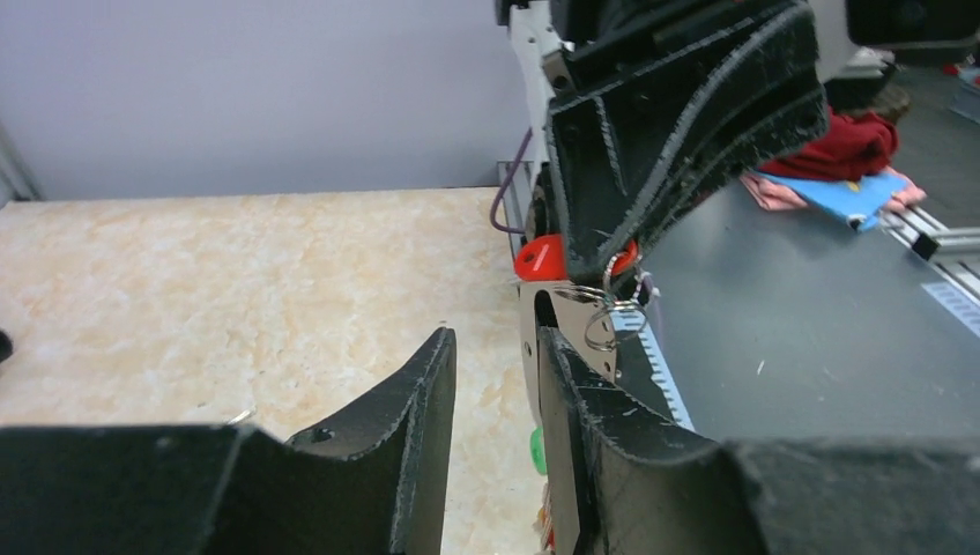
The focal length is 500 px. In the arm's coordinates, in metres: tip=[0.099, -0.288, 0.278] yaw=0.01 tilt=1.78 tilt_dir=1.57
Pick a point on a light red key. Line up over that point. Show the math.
Light red key: at (540, 256)
Going straight down, the gripper lands: below the picture
Offset right in the picture ~ 0.016 m
Offset up in the picture ~ 0.049 m
Picture right, in the arm's axes = (cos(yaw), sin(yaw)) = (cos(0.01), sin(0.01)) = (1.000, 0.010)
Picture up, in the arm's axes = (-sin(yaw), cos(yaw)) = (-0.010, 1.000)
Move = offset right * picture right + offset up * picture up = 0.016 * (1.000, 0.010) + 0.049 * (-0.010, 1.000) = (0.016, 0.049) m
Target = tip + move = (0.099, -0.288) + (0.016, 0.049) = (0.115, -0.239) m
Distance to move = sqrt(0.016**2 + 0.049**2) = 0.052 m
Lined up before the move (within 0.02 m)? 0.052 >= 0.02, so no
